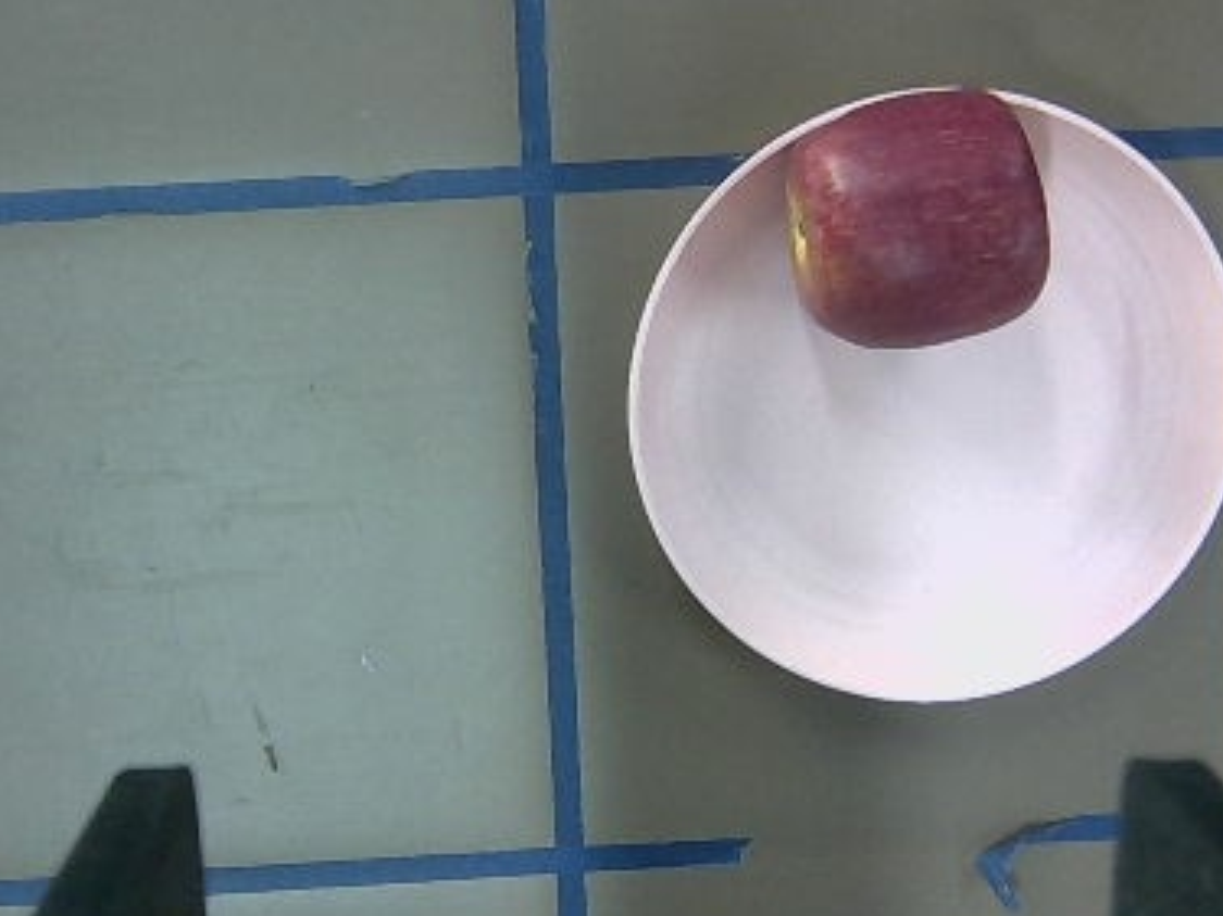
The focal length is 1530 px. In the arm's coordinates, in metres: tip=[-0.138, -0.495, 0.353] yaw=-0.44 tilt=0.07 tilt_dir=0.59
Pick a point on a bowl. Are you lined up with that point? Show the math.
Bowl: pixel (927, 526)
Where the gripper would land: (565, 393)
Offset right in the picture ≈ 0.121 m
Offset up in the picture ≈ -0.047 m
Picture right, in the arm's axes = (cos(yaw), sin(yaw)) = (cos(-0.44), sin(-0.44)) = (0.905, -0.426)
Picture up, in the arm's axes = (-sin(yaw), cos(yaw)) = (0.426, 0.905)
Move = offset right * picture right + offset up * picture up = 0.121 * (0.905, -0.426) + (-0.047) * (0.426, 0.905) = (0.089, -0.094) m
New position = tip + move = (-0.138, -0.495) + (0.089, -0.094) = (-0.049, -0.589) m
Length of the move = sqrt(0.089^2 + (-0.094)^2) = 0.129 m
Lined up (within 0.02 m)? 0.129 >= 0.02, so no
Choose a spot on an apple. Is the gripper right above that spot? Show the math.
Apple: pixel (914, 193)
Where the gripper would land: (565, 393)
Offset right in the picture ≈ 0.096 m
Offset up in the picture ≈ 0.064 m
Picture right, in the arm's axes = (cos(yaw), sin(yaw)) = (cos(-0.44), sin(-0.44)) = (0.905, -0.426)
Picture up, in the arm's axes = (-sin(yaw), cos(yaw)) = (0.426, 0.905)
Move = offset right * picture right + offset up * picture up = 0.096 * (0.905, -0.426) + 0.064 * (0.426, 0.905) = (0.114, 0.017) m
New position = tip + move = (-0.138, -0.495) + (0.114, 0.017) = (-0.024, -0.478) m
Length of the move = sqrt(0.114^2 + 0.017^2) = 0.115 m
Lined up (within 0.02 m)? 0.115 >= 0.02, so no
